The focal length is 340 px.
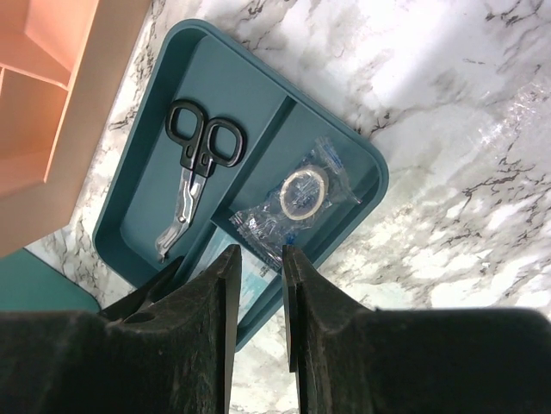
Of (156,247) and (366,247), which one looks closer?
(366,247)

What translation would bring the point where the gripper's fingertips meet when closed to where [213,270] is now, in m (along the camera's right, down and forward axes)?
(-0.014, 0.002, -0.039)

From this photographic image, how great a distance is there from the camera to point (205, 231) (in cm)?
26.7

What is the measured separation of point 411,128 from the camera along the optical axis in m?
0.197

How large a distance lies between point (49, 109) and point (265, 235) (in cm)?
18.6

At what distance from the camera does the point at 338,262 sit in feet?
0.810

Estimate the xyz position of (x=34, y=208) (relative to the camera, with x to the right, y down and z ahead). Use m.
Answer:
(-0.193, 0.000, 0.266)

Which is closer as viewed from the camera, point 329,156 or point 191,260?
point 329,156

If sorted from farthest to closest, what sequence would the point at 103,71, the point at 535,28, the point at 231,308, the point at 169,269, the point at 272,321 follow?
1. the point at 272,321
2. the point at 169,269
3. the point at 103,71
4. the point at 535,28
5. the point at 231,308

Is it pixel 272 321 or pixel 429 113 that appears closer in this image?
pixel 429 113

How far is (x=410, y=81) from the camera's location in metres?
0.188

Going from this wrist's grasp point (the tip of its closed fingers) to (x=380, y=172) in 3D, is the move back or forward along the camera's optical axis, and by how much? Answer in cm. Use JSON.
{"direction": "forward", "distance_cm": 4.3}

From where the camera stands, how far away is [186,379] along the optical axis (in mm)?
59

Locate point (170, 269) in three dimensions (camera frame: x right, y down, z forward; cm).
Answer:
(-8.5, 4.9, 27.0)

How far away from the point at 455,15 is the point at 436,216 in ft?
0.363

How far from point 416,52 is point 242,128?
0.374 feet

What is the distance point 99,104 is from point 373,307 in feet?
0.823

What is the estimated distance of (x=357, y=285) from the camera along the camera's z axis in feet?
0.817

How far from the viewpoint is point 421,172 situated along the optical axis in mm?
204

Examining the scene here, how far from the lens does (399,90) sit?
0.192 meters

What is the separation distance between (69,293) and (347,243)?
11.63 inches

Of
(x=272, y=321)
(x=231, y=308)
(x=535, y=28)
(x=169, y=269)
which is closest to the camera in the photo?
(x=231, y=308)

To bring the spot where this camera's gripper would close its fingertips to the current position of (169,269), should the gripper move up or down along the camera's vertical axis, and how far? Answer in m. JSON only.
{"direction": "down", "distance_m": 0.030}

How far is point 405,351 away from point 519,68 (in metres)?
0.196

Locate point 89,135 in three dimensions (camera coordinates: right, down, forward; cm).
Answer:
(-14.6, -5.6, 26.1)

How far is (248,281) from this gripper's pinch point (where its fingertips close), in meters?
0.131

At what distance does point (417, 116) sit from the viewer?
7.61 inches
